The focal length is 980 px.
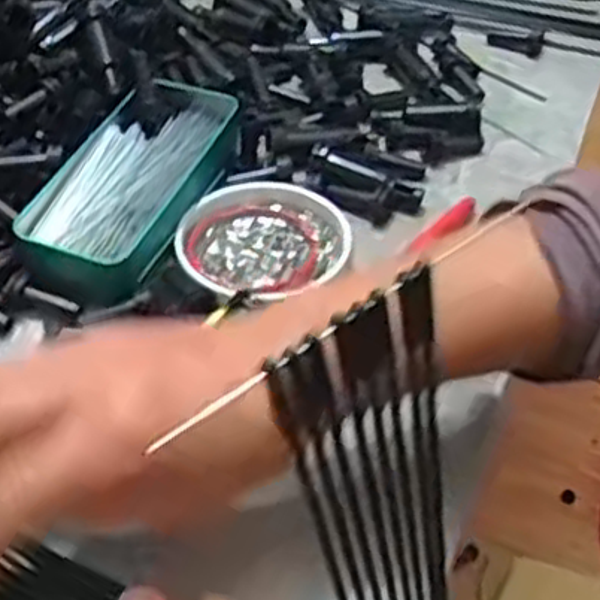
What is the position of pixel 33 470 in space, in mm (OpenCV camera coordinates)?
(-86, 55, 318)

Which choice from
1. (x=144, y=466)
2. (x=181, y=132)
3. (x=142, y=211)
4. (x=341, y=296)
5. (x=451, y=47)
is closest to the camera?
(x=144, y=466)

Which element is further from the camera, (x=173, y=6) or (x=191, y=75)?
(x=173, y=6)

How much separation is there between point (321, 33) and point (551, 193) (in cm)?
36.1

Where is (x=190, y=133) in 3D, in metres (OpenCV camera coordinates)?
(-0.064, -0.097, 0.567)

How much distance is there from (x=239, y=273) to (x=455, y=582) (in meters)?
0.85

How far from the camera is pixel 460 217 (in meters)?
0.55

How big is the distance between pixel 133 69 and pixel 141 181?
93 millimetres

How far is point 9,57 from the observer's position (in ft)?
1.99

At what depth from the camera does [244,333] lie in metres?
0.37

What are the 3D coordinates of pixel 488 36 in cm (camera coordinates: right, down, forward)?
(13.7, -19.1, 70.7)

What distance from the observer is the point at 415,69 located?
2.138 feet

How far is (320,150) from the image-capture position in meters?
0.56

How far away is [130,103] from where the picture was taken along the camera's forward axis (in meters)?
0.58

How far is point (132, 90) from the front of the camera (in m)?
0.58

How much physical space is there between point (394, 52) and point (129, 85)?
0.19m

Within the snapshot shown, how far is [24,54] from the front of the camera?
1.983ft

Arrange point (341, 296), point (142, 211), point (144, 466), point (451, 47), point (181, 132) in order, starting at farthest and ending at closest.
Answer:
point (451, 47) → point (181, 132) → point (142, 211) → point (341, 296) → point (144, 466)

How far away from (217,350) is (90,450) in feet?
0.20

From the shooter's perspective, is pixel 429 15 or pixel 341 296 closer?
pixel 341 296

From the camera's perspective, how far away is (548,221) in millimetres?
380

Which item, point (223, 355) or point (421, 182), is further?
point (421, 182)

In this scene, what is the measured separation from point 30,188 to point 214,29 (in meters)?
0.22
